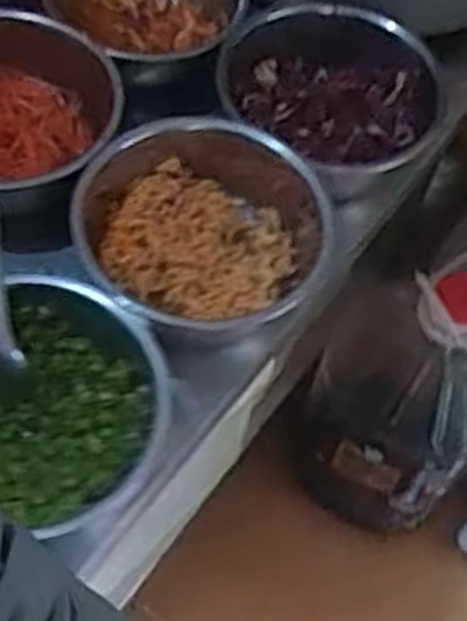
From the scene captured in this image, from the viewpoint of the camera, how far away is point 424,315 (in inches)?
50.98

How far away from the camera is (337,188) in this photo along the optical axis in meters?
0.915

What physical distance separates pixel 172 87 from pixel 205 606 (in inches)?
33.22

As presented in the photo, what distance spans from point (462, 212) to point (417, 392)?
41.8cm

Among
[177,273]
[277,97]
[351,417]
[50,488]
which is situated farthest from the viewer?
[351,417]

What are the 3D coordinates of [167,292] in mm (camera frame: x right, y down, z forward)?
(-56, -16, 864)

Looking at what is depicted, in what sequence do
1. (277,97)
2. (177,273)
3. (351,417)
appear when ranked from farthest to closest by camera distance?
(351,417) > (277,97) > (177,273)

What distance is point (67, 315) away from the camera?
2.624ft

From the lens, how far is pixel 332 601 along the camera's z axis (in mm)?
1538

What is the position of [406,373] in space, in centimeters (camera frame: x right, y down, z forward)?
(23.6, 8.7, 139.2)

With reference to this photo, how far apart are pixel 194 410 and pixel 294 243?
7.00 inches

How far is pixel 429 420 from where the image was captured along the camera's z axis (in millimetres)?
1378

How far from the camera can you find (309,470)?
1.535 metres

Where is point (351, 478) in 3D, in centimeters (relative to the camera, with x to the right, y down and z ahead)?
(17.5, 25.2, 151.8)

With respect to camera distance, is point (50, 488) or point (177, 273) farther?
point (177, 273)

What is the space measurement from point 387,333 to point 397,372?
0.179 feet

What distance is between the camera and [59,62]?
0.943 metres

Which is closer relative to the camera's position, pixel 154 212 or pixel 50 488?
pixel 50 488

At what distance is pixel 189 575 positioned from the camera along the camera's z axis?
149.6 cm

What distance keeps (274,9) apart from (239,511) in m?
0.832

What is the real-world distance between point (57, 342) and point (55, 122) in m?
0.262

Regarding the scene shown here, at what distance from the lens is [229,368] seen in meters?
0.878
